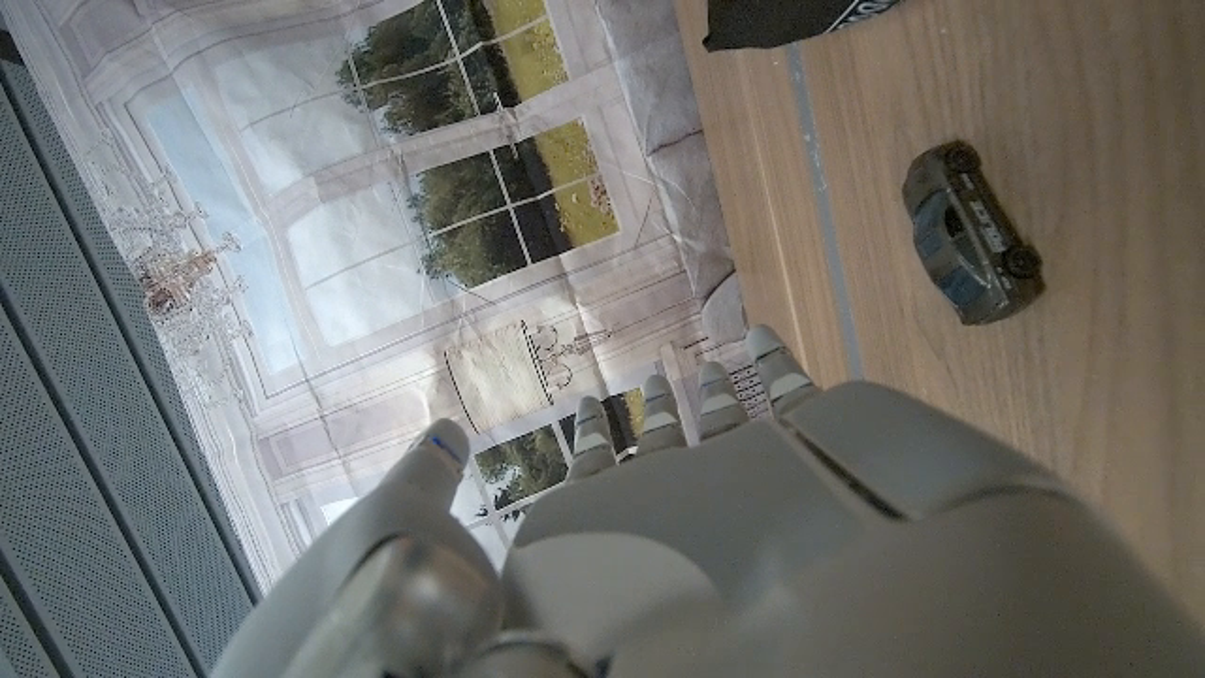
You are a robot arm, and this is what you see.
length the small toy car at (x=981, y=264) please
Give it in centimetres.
7 centimetres or so.
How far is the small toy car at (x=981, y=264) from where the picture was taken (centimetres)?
Close to 17 centimetres.
